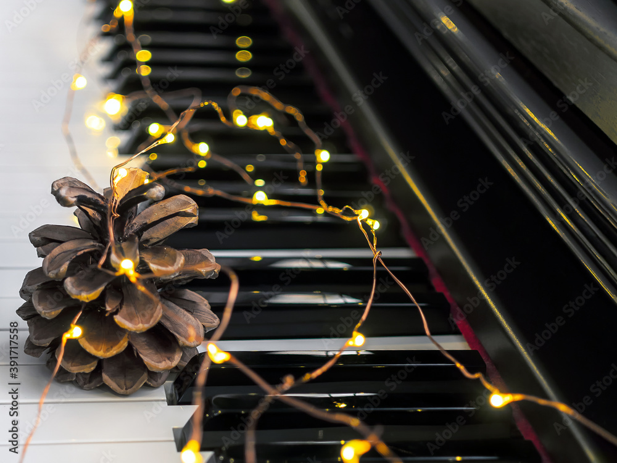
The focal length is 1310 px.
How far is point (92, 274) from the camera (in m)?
0.373
